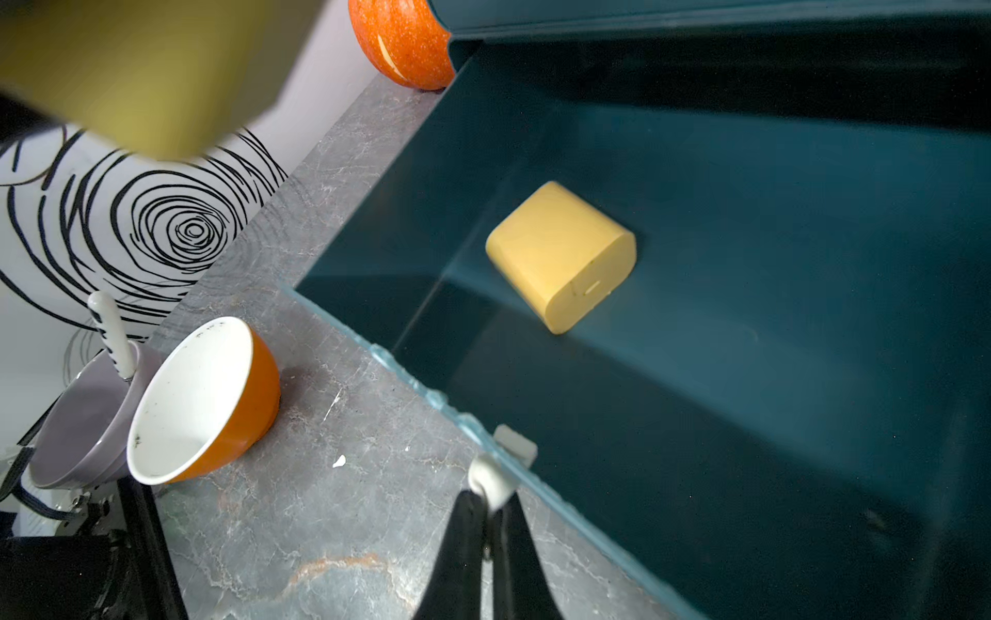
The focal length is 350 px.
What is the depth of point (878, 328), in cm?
9.8
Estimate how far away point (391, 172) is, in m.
0.141
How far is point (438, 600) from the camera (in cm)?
5.9
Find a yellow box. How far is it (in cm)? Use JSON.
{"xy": [562, 252], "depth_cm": 12.3}
